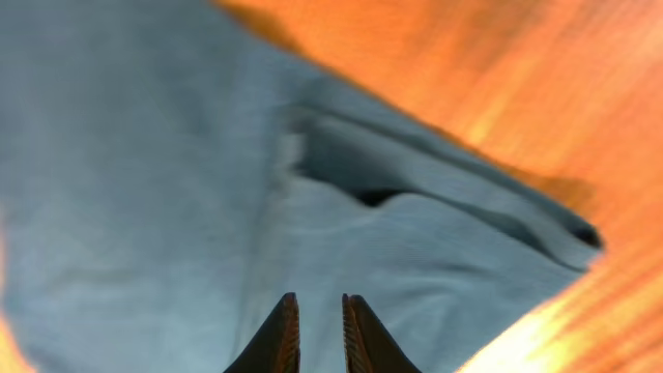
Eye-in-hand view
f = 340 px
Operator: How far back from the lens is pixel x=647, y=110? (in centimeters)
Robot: 12.6 centimeters
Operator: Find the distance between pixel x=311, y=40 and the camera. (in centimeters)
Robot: 15.2 centimeters
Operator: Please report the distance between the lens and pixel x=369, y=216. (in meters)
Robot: 0.185 meters
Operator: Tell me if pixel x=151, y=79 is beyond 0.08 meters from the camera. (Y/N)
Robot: Y
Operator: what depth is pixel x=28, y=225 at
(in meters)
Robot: 0.300 meters
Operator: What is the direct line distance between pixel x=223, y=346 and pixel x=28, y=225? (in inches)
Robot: 8.2 inches
